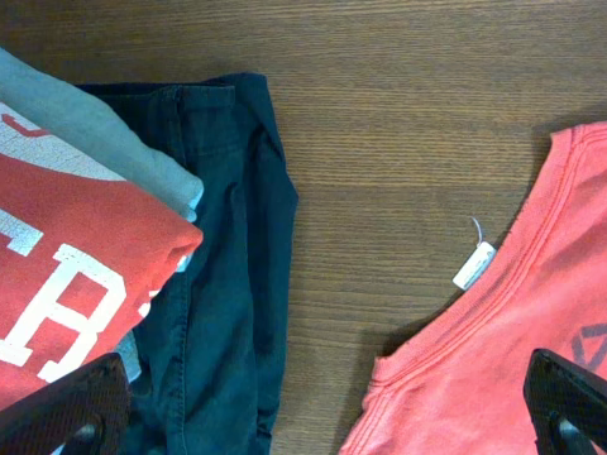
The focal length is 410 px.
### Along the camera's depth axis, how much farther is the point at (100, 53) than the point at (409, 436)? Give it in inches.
Roughly 2.1 inches.

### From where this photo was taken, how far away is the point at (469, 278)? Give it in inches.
Roughly 10.0 inches.

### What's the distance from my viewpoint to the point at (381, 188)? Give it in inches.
Roughly 10.6 inches.

